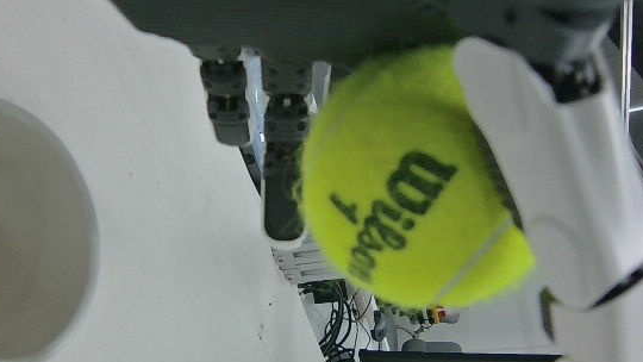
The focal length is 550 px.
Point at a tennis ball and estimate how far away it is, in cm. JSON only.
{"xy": [413, 181], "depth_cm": 10.1}
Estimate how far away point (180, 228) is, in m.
0.483
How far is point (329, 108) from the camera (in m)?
0.107
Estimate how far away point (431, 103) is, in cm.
9.7
